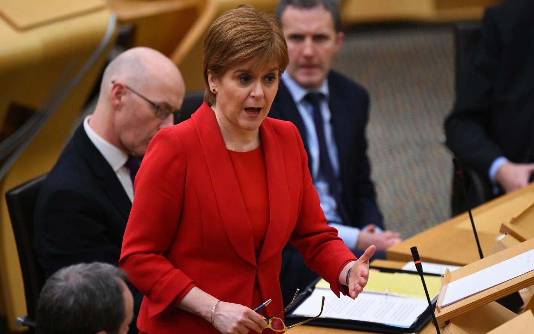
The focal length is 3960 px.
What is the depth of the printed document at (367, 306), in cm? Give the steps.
Edges: (296, 307), (429, 317)
Physical size across the view ≈ 25.7 cm
Size in the image = √((429 - 296)² + (317 - 307)²) = 133 px
Depth = focal length × physical size / size in the image = 3960 × 25.7 / 133 = 765.2 cm
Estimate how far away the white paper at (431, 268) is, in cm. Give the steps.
Edges: (405, 264), (455, 269)
Physical size across the view ≈ 10.0 cm
Size in the image = √((455 - 405)² + (269 - 264)²) = 50 px
Depth = focal length × physical size / size in the image = 3960 × 10.0 / 50 = 792.0 cm
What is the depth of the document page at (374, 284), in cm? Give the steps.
Edges: (320, 279), (439, 292)
Physical size across the view ≈ 23.4 cm
Size in the image = √((439 - 320)² + (292 - 279)²) = 120 px
Depth = focal length × physical size / size in the image = 3960 × 23.4 / 120 = 772.2 cm
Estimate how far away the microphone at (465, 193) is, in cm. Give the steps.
Edges: (455, 157), (479, 258)
Physical size across the view ≈ 19.9 cm
Size in the image = √((479 - 455)² + (258 - 157)²) = 104 px
Depth = focal length × physical size / size in the image = 3960 × 19.9 / 104 = 757.7 cm
